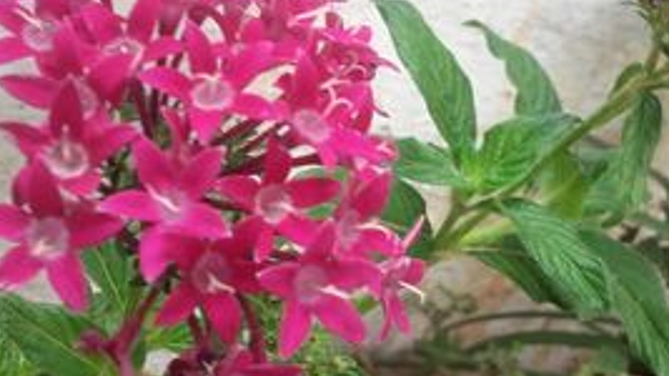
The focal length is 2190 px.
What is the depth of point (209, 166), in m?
0.426
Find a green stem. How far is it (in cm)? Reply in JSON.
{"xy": [557, 149], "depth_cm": 52.7}
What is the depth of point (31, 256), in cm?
41.9
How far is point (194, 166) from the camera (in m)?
0.425
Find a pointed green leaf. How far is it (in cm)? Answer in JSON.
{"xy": [647, 314], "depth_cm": 53.2}
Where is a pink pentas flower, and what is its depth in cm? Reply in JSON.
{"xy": [194, 156], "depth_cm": 42.7}
